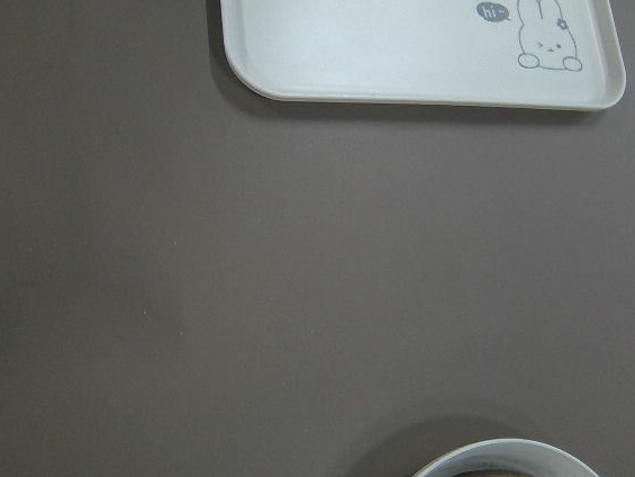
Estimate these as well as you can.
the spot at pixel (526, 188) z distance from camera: 0.371 m.
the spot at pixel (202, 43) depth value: 0.318 m.
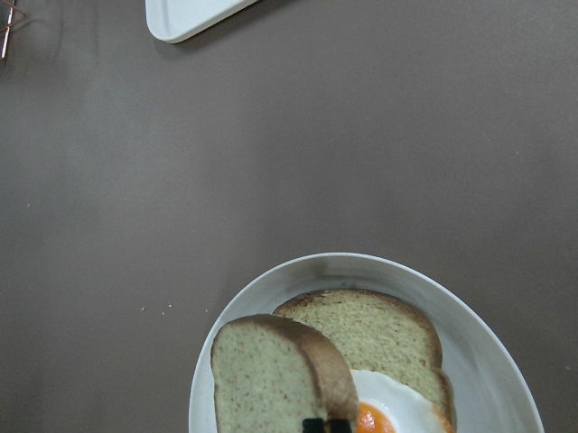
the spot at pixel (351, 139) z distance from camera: 0.279 m.
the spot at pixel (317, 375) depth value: 0.142 m.
